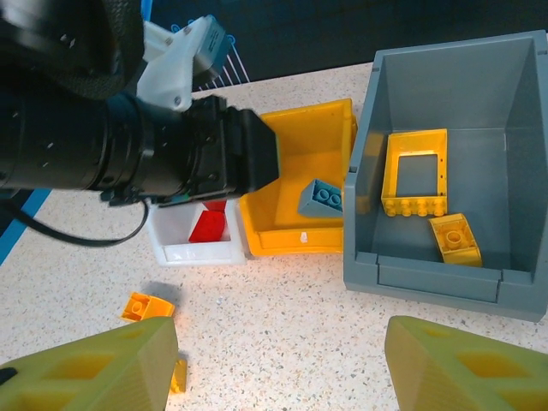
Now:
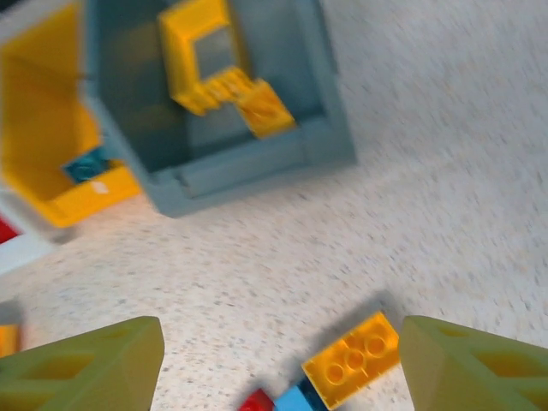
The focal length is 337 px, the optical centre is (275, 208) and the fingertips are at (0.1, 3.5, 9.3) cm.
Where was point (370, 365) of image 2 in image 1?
out of view
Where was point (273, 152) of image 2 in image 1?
[467, 280]
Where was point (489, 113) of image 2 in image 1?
out of view
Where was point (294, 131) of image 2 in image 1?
[493, 271]
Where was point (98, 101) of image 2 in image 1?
[354, 187]
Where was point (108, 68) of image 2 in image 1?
[362, 165]
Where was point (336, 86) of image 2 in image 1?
out of view
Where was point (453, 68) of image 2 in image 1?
out of view
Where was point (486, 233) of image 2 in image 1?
out of view
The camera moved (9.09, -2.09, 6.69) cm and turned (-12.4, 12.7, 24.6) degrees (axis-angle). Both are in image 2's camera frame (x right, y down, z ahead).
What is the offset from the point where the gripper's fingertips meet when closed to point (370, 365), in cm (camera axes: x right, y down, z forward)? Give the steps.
In image 1: out of view, so can't triangulate
Depth by eye ≈ 21.0 cm
Right of the camera = (x − centre x) × depth / focal length = (370 − 275) × 21.0 / 337 = 5.9 cm
Down from the camera = (y − centre y) × depth / focal length = (365 − 208) × 21.0 / 337 = 9.8 cm
Offset = (right, down, depth) − fingertips = (5.9, 9.8, 21.0) − (0.1, 3.5, 9.3) = (5.8, 6.3, 11.7) cm
Would the fingertips close on that exact spot? no
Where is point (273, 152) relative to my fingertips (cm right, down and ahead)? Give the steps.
In image 1: (467, 280)
Lens distortion: small
Without the rotation = (467, 280) rotated by (12.4, -12.7, -24.6) degrees = (376, 142)
Parallax in x = 376 − 273 = 103 px
Pixels from centre = 376 − 275 = 101 px
Depth = (focal length × move right − pixels from centre × move ahead) / parallax = (337 × 9.09 − 101 × 6.69) / 103 = (3063.33 − 675.69) / 103 = 2387.64 / 103 = 23.2 cm
Right of the camera = (x − centre x) × depth / focal length = (273 − 275) × 23.2 / 337 = -0.1 cm
Down from the camera = (y − centre y) × depth / focal length = (152 − 208) × 23.2 / 337 = -3.9 cm
Offset = (right, down, depth) − fingertips = (-0.1, -3.9, 23.2) − (0.1, 3.5, 9.3) = (-0.2, -7.4, 13.9) cm
Would the fingertips close on that exact spot? no
